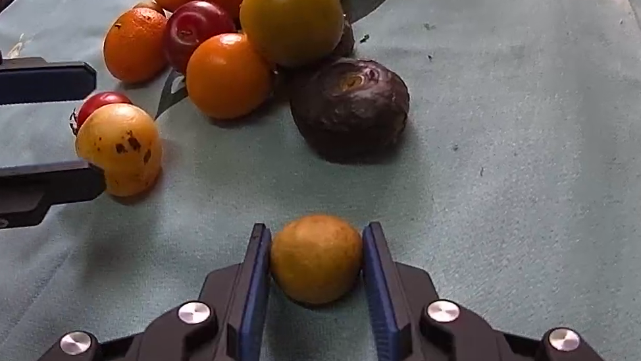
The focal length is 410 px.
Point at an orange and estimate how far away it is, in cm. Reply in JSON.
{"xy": [228, 80], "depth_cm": 16.1}
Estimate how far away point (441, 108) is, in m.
0.16
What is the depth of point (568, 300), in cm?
9.3
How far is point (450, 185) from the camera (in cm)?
13.3
